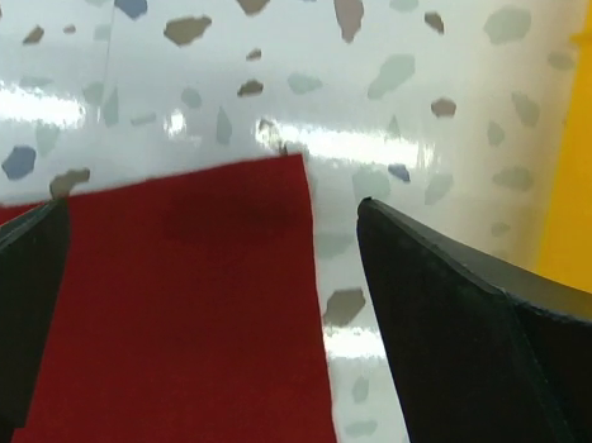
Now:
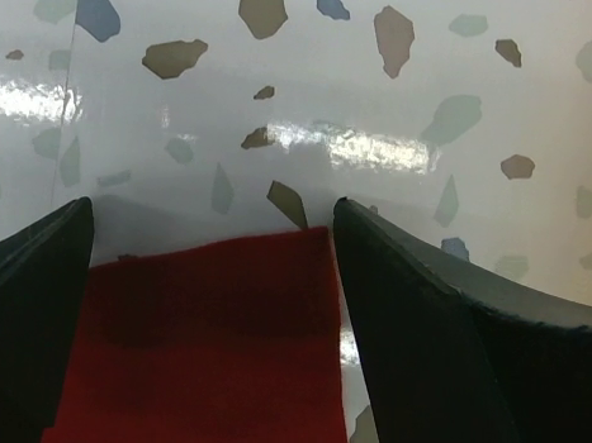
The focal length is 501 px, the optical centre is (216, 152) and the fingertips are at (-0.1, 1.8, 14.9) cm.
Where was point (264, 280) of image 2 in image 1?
[255, 193]
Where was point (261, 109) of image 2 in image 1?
[251, 66]
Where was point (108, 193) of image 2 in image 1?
[138, 130]
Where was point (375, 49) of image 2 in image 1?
[335, 21]
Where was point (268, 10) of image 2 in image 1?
out of view
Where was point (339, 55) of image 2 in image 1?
[308, 26]
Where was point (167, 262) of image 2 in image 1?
[182, 181]
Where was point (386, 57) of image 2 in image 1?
[343, 27]
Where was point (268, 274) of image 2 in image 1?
[258, 188]
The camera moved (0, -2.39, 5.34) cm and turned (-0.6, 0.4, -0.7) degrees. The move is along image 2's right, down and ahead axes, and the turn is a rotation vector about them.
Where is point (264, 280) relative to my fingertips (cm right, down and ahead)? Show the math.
In image 1: (255, 193)
Lens distortion: small
Without the rotation = (255, 193) rotated by (0.6, -0.4, 0.7) degrees = (251, 188)
Disparity in y = 188 − 280 = -92 px
Pixels from centre = 188 − 152 = 36 px
Depth = (focal length × move down − pixels from centre × move ahead) ÷ disparity = (501 × (-2.39) − 36 × 5.34) ÷ (-92) = (-1197.39 − 192.24) ÷ (-92) = -1389.63 ÷ (-92) = 15.1 cm
Right of the camera = (x − centre x) × depth ÷ focal length = (264 − 216) × 15.1 ÷ 501 = 1.4 cm
Down from the camera = (y − centre y) × depth ÷ focal length = (280 − 152) × 15.1 ÷ 501 = 3.9 cm
Offset = (right, down, depth) − fingertips = (1.4, 3.9, 15.1) − (-0.1, 1.8, 14.9) = (1.5, 2.1, 0.2) cm
Between the fingers? maybe
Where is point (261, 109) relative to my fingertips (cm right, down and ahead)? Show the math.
In image 1: (251, 66)
Lens distortion: small
Without the rotation = (251, 66) rotated by (0.6, -0.4, 0.7) degrees = (249, 61)
Disparity in y = 61 − 109 = -48 px
Pixels from centre = 61 − 152 = -91 px
Depth = (focal length × move down − pixels from centre × move ahead) ÷ disparity = (501 × (-2.39) − (-91) × 5.34) ÷ (-48) = (-1197.39 − (-485.94)) ÷ (-48) = -711.45 ÷ (-48) = 14.8 cm
Right of the camera = (x − centre x) × depth ÷ focal length = (261 − 216) × 14.8 ÷ 501 = 1.3 cm
Down from the camera = (y − centre y) × depth ÷ focal length = (109 − 152) × 14.8 ÷ 501 = -1.3 cm
Offset = (right, down, depth) − fingertips = (1.3, -1.3, 14.8) − (-0.1, 1.8, 14.9) = (1.4, -3.1, -0.1) cm
Between the fingers? no
